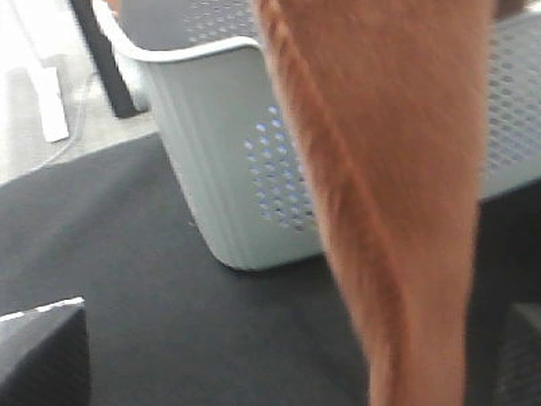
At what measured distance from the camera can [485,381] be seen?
39.8 centimetres

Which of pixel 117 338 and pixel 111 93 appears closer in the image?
pixel 117 338

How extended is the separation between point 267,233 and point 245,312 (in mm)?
58

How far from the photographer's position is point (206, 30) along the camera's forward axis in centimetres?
60.4

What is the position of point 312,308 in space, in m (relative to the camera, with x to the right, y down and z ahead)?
(0.030, 0.074, 0.473)

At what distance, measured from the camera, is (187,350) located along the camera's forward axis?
46.9 centimetres

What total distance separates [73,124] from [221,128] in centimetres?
174.8

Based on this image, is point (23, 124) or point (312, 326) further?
point (23, 124)

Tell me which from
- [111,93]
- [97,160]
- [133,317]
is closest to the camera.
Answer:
[133,317]

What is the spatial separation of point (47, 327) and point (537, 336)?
7.6 cm

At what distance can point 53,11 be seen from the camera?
9.364 feet

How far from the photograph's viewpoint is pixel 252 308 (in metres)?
0.486

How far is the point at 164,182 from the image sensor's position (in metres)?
0.632

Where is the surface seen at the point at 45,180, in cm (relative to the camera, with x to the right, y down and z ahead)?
(-22.3, -2.2, 67.8)

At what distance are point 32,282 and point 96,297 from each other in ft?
0.216

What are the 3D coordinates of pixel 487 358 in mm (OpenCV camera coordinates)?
(132, 94, 409)

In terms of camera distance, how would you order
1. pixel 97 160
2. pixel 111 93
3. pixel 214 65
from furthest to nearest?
pixel 111 93, pixel 97 160, pixel 214 65

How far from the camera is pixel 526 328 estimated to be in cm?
10.7

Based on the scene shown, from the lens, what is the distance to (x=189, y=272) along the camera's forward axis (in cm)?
53.0

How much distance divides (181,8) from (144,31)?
0.139 feet

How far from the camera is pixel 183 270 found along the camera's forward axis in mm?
532

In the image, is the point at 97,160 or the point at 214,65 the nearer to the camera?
the point at 214,65
